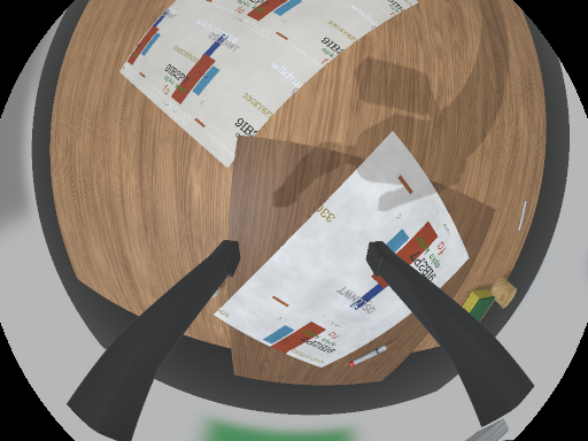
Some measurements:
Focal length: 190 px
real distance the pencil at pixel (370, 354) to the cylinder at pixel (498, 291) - 11.0 inches.
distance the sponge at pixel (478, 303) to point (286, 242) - 12.8 inches.
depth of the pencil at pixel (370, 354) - 9.7 inches.
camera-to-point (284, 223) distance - 7.0 inches.
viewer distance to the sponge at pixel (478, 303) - 7.4 inches.
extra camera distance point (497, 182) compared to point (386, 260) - 2.0 inches.
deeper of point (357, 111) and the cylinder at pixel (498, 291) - The cylinder at pixel (498, 291).
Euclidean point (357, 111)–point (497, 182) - 8.7 inches.
